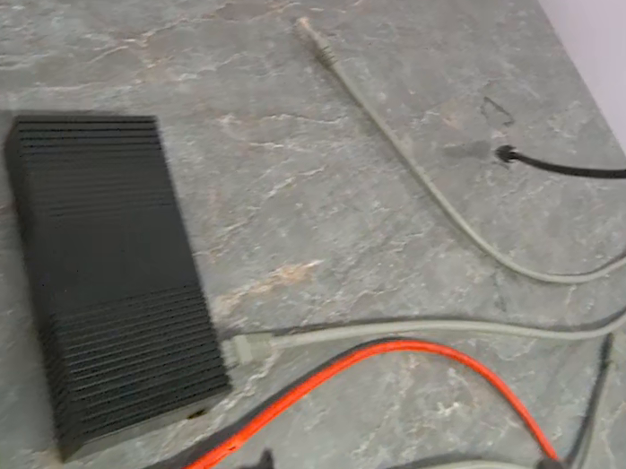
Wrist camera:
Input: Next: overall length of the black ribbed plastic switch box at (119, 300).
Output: 0.141 m
